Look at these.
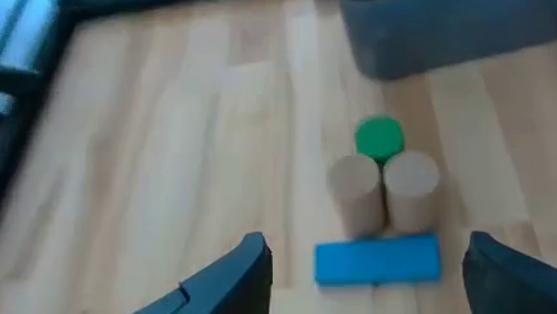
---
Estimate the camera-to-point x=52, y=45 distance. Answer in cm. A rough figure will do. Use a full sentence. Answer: The depth of point x=52, y=45 is 47 cm.
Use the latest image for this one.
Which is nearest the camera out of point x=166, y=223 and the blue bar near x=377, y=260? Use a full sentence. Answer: Between point x=166, y=223 and the blue bar near x=377, y=260, the one closer to the camera is the blue bar near x=377, y=260.
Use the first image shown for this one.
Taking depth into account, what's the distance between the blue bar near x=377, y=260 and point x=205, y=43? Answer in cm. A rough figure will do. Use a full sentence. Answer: A straight line from the blue bar near x=377, y=260 to point x=205, y=43 would be 28 cm long.
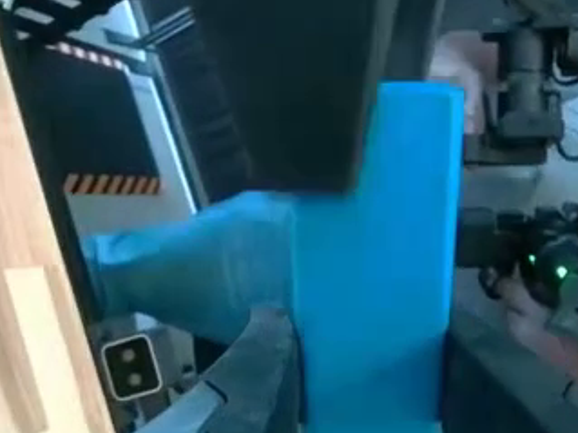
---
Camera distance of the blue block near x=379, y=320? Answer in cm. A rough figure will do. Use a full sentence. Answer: The z-distance from the camera to the blue block near x=379, y=320 is 9 cm.
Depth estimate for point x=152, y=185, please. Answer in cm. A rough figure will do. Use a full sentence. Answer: The depth of point x=152, y=185 is 197 cm.
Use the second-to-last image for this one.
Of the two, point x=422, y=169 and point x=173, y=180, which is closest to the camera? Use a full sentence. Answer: Of point x=422, y=169 and point x=173, y=180, the camera is closer to point x=422, y=169.
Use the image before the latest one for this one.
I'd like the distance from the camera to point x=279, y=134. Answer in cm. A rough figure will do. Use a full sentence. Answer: The distance from the camera to point x=279, y=134 is 34 cm.
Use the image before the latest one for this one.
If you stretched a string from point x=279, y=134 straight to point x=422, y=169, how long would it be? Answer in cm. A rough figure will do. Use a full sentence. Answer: Measured point to point, point x=279, y=134 and point x=422, y=169 are 14 cm apart.
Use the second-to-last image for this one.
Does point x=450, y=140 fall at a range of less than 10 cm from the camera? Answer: Nope
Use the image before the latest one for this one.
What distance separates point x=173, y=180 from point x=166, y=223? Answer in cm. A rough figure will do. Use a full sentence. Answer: As the crow flies, point x=173, y=180 to point x=166, y=223 is 4 cm.
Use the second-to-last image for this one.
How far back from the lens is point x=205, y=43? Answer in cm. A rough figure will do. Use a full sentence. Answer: From where the picture was taken, point x=205, y=43 is about 43 cm away.
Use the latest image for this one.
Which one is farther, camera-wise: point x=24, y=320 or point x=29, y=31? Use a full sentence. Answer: From the camera's viewpoint, the farther of point x=24, y=320 and point x=29, y=31 is point x=29, y=31.
